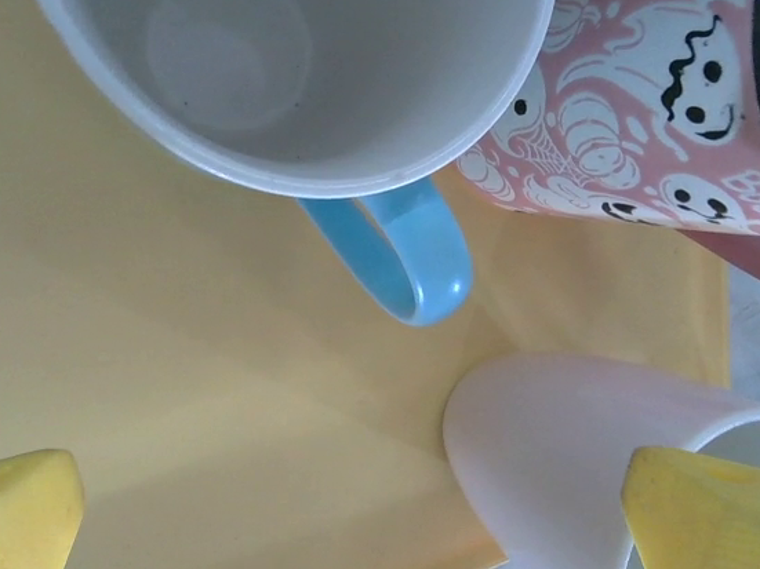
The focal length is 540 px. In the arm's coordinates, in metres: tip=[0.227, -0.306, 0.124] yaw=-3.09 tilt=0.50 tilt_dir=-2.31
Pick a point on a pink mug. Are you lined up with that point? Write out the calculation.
Pink mug: pixel (650, 116)
Where the gripper would land: (242, 346)
Offset right in the picture: about 0.068 m
Offset up in the picture: about 0.065 m
Picture right, in the arm's axes = (cos(yaw), sin(yaw)) = (cos(-3.09), sin(-3.09)) = (-0.999, -0.052)
Picture up, in the arm's axes = (-sin(yaw), cos(yaw)) = (0.052, -0.999)
Move = offset right * picture right + offset up * picture up = 0.068 * (-0.999, -0.052) + 0.065 * (0.052, -0.999) = (-0.065, -0.068) m
Goal = tip + move = (0.227, -0.306) + (-0.065, -0.068) = (0.162, -0.374) m
Distance to move = sqrt((-0.065)^2 + (-0.068)^2) = 0.094 m
Lined up (within 0.02 m)? 0.094 >= 0.02, so no
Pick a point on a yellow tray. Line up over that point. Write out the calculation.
Yellow tray: pixel (144, 316)
Where the gripper would land: (242, 346)
Offset right in the picture: about -0.031 m
Offset up in the picture: about 0.013 m
Picture right, in the arm's axes = (cos(yaw), sin(yaw)) = (cos(-3.09), sin(-3.09)) = (-0.999, -0.052)
Picture up, in the arm's axes = (-sin(yaw), cos(yaw)) = (0.052, -0.999)
Move = offset right * picture right + offset up * picture up = -0.031 * (-0.999, -0.052) + 0.013 * (0.052, -0.999) = (0.032, -0.011) m
Goal = tip + move = (0.227, -0.306) + (0.032, -0.011) = (0.259, -0.317) m
Distance to move = sqrt(0.032^2 + (-0.011)^2) = 0.034 m
Lined up already (within 0.02 m)? 0.034 >= 0.02, so no
